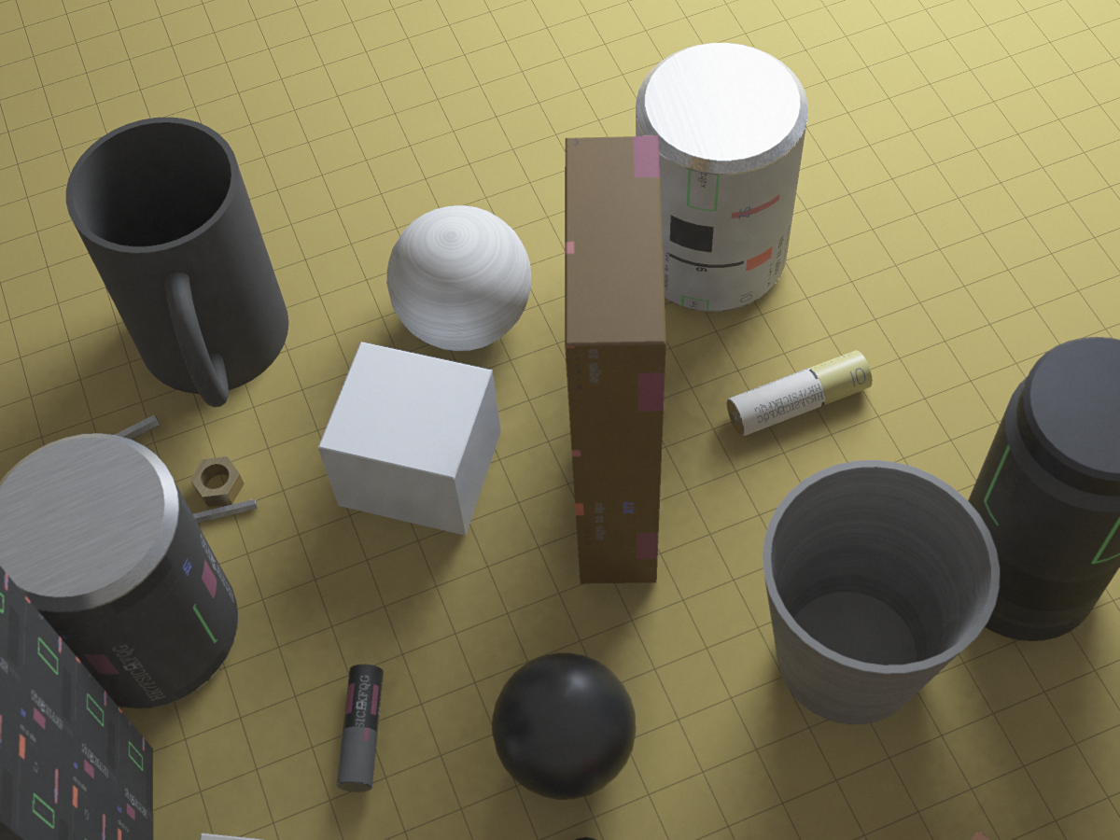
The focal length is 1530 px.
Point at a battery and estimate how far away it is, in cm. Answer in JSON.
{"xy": [799, 393], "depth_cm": 68.9}
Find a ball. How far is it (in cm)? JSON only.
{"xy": [458, 278], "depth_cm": 67.5}
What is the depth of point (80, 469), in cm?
57.6
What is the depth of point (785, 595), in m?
0.623
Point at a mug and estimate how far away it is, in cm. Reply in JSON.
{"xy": [187, 274], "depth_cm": 64.4}
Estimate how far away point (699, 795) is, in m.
0.616
